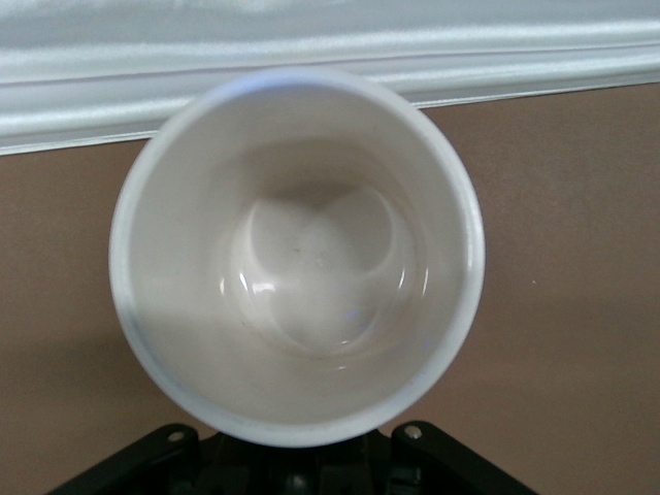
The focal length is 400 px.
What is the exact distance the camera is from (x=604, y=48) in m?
0.224

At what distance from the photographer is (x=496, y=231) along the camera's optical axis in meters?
0.229

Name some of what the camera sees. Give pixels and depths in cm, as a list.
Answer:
- mug (296,258): 19.1 cm

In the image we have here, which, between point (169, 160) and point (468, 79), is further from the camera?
point (468, 79)

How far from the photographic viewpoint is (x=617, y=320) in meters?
0.227

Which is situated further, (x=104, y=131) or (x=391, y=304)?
(x=104, y=131)

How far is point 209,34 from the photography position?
224 mm

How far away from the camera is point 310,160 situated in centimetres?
16.3

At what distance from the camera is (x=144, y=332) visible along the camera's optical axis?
9.9 cm

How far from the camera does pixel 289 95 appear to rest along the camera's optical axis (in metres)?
0.112

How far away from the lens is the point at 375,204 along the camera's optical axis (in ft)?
0.624

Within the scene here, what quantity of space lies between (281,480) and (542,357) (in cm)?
18.0

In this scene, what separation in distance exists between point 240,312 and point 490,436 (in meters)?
0.158

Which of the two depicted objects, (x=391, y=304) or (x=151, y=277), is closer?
(x=151, y=277)

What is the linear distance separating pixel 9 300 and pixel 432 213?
0.240m

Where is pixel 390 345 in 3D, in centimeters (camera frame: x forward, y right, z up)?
(15.3, 2.2, -3.7)

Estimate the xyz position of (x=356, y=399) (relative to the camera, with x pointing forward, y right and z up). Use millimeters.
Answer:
(107, 6, -41)

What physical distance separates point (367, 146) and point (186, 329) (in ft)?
0.277
